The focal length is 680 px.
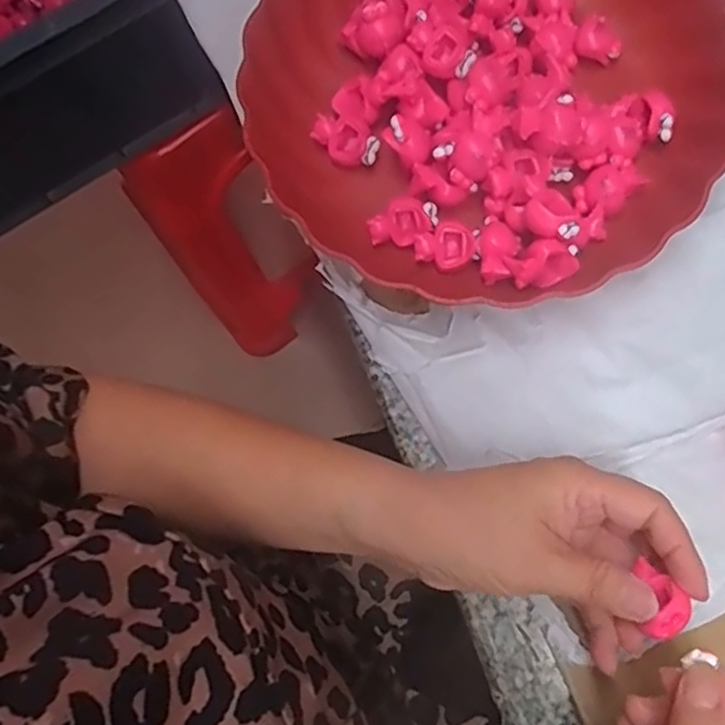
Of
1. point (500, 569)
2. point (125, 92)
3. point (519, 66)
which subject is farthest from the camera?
point (125, 92)

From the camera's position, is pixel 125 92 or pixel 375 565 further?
pixel 125 92

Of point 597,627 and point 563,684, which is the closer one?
point 597,627

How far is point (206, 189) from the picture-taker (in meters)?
0.768

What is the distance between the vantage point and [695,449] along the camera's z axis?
31.5 centimetres

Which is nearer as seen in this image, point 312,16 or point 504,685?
point 504,685

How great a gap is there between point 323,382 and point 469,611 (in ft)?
3.900

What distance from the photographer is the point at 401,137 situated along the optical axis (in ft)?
1.129

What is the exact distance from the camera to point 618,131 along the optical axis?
1.117ft

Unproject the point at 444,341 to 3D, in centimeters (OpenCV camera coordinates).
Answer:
(4.4, -1.1, 35.0)

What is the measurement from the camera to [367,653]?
411 millimetres

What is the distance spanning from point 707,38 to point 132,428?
345 mm

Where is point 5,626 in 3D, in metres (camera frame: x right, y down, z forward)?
(-0.097, 0.073, 0.203)

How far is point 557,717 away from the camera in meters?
0.315

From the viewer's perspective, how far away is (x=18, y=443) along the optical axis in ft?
0.948

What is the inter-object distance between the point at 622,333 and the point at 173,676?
0.820 ft

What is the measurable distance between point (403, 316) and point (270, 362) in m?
1.154

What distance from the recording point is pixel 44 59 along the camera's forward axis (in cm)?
55.9

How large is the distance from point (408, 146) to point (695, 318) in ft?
0.560

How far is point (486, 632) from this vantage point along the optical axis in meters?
0.328

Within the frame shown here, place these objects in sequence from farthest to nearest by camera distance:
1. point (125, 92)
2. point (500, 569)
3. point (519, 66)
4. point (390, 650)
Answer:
point (125, 92)
point (390, 650)
point (519, 66)
point (500, 569)

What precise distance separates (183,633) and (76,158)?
57.8cm

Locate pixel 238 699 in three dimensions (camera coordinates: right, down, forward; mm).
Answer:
(-40, 112, 231)
